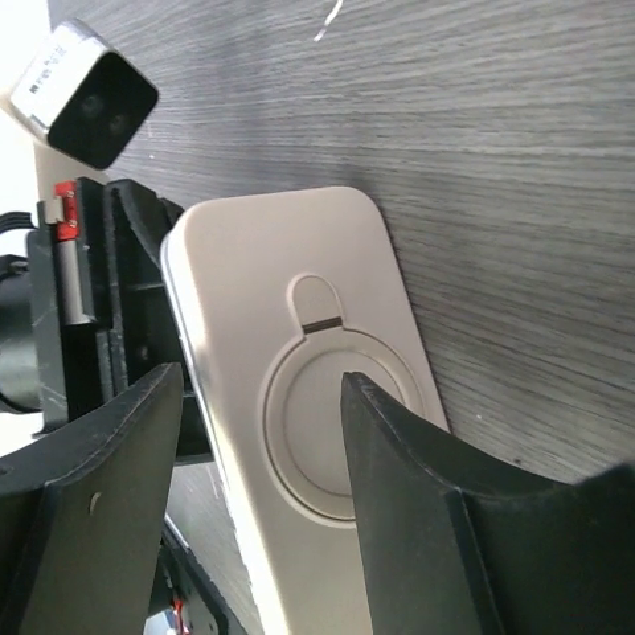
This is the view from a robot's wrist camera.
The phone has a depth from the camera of 6.1 inches.
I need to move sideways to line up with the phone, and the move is 0.3 inches to the right.
